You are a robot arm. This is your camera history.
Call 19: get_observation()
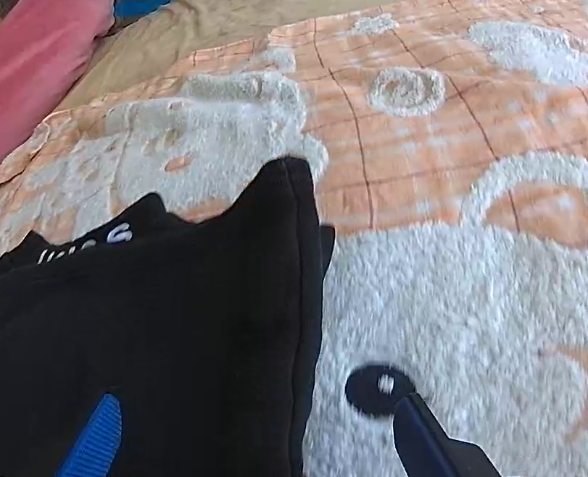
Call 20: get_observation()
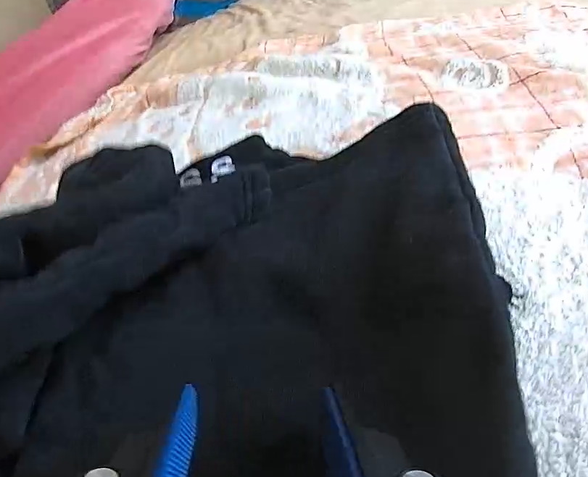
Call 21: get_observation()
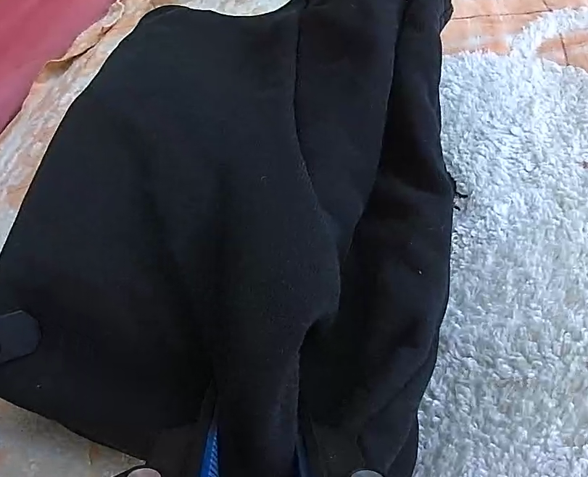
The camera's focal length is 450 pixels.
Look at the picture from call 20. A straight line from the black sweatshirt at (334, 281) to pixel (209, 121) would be 0.292 metres long.
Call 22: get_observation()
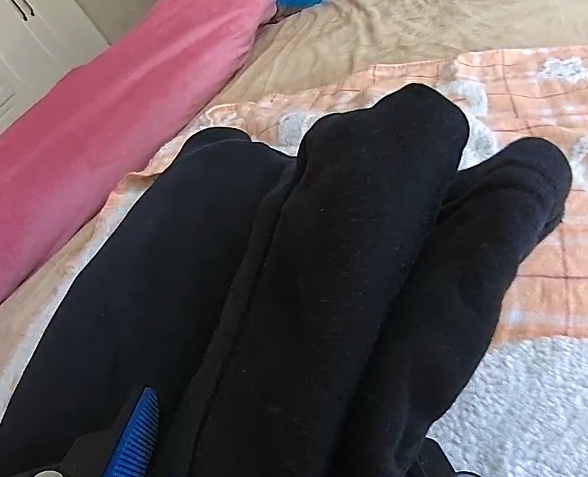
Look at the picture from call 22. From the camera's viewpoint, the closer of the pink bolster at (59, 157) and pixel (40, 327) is pixel (40, 327).
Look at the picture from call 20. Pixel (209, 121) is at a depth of 0.412 metres.
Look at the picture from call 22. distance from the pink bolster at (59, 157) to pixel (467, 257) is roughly 0.656 metres
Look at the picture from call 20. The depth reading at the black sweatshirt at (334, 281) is 0.168 metres.
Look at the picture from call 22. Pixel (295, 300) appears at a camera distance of 0.096 metres.
